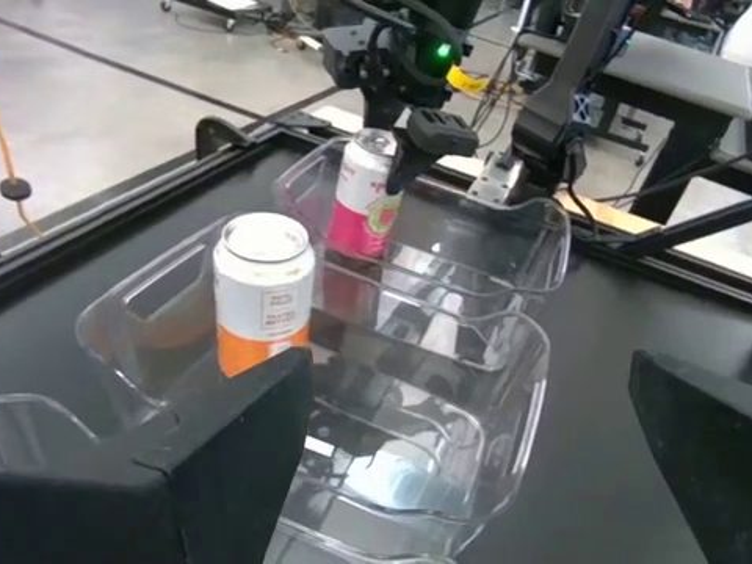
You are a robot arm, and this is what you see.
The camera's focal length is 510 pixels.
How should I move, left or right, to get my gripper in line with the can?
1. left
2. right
1. left
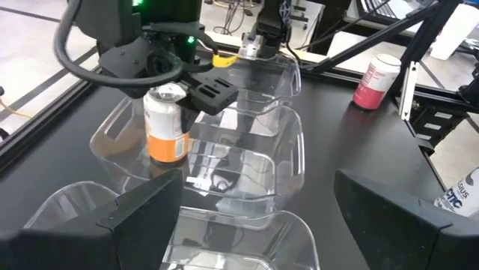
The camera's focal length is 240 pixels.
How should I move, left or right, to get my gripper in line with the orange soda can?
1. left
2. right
1. left
